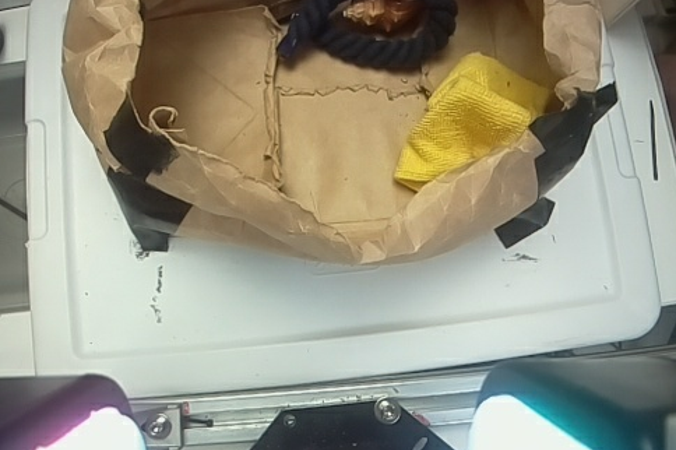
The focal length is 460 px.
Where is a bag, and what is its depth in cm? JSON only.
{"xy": [224, 143], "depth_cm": 29.4}
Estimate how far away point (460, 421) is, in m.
0.279
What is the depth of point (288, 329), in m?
0.287
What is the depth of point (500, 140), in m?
0.247
